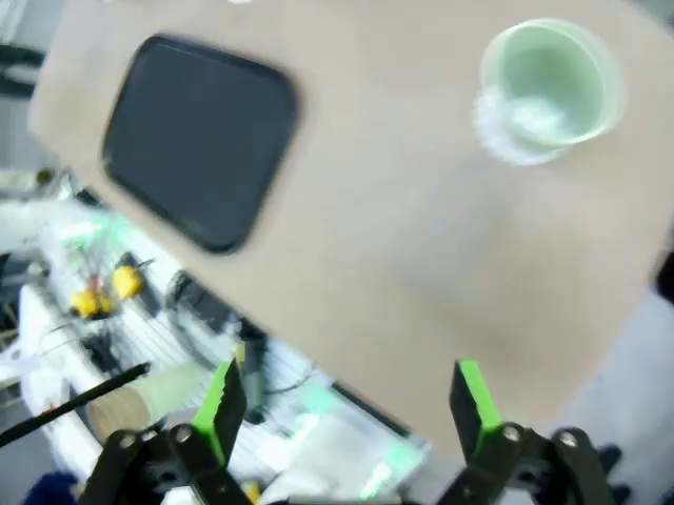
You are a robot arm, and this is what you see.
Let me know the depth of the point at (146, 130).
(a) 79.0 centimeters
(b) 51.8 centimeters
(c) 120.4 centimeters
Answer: b
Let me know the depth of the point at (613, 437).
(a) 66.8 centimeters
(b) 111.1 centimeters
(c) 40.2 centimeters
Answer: b
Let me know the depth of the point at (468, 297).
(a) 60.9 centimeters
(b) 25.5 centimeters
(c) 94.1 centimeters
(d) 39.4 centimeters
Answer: d
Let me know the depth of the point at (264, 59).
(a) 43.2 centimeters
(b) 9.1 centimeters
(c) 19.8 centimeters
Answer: a
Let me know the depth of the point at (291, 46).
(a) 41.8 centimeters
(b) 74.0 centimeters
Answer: a
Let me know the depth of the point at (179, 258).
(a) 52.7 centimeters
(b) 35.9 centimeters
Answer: a
